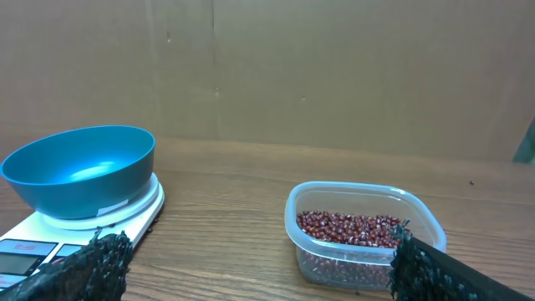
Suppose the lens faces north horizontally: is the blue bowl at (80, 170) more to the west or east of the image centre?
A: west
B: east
A

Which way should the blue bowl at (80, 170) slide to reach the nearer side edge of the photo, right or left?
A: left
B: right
A

